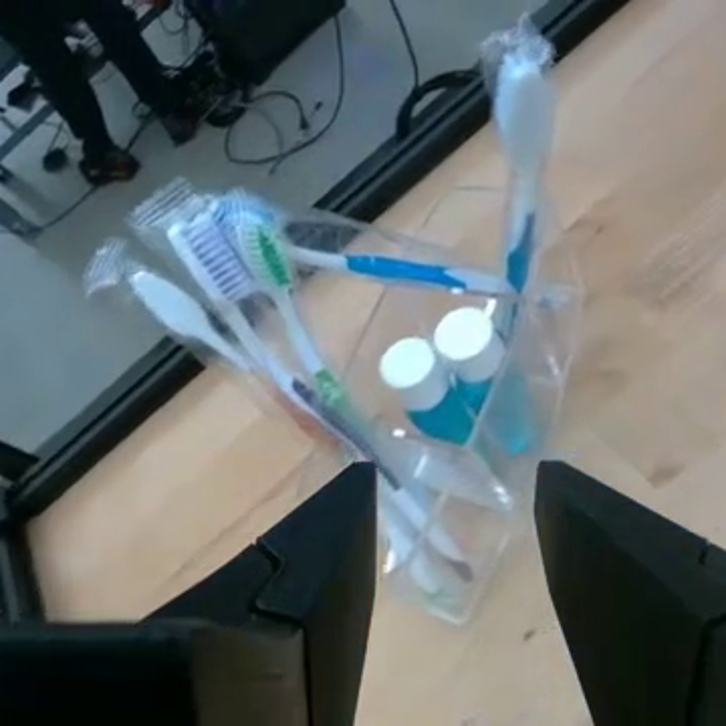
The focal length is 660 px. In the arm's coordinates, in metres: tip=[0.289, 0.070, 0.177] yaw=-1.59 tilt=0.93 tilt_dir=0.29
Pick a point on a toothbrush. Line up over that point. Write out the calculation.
Toothbrush: pixel (523, 89)
Going straight down, the gripper lands at: (600, 634)
Gap right in the picture ~ 0.019 m (measured in the arm's xy plane; from this camera angle, the point appears left of the landing spot)
Gap up in the picture ~ 0.116 m
Picture right, in the arm's axes = (cos(yaw), sin(yaw)) = (cos(-1.59), sin(-1.59)) = (-0.019, -1.000)
Picture up, in the arm's axes = (-sin(yaw), cos(yaw)) = (1.000, -0.019)
Move = gap right * picture right + gap up * picture up = 0.019 * (-0.019, -1.000) + 0.116 * (1.000, -0.019) = (0.116, -0.021) m
New position = tip + move = (0.289, 0.070) + (0.116, -0.021) = (0.405, 0.049) m
Length of the move = sqrt(0.116**2 + (-0.021)**2) = 0.118 m
Lined up already (within 0.02 m)? 0.118 >= 0.02, so no
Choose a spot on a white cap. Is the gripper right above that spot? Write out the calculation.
White cap: pixel (470, 345)
Going straight down, the gripper lands at: (600, 634)
Gap right in the picture ~ -0.021 m
Gap up in the picture ~ 0.088 m
Picture right, in the arm's axes = (cos(yaw), sin(yaw)) = (cos(-1.59), sin(-1.59)) = (-0.019, -1.000)
Picture up, in the arm's axes = (-sin(yaw), cos(yaw)) = (1.000, -0.019)
Move = gap right * picture right + gap up * picture up = -0.021 * (-0.019, -1.000) + 0.088 * (1.000, -0.019) = (0.088, 0.019) m
New position = tip + move = (0.289, 0.070) + (0.088, 0.019) = (0.377, 0.089) m
Length of the move = sqrt(0.088**2 + 0.019**2) = 0.090 m
Lined up (within 0.02 m)? 0.090 >= 0.02, so no
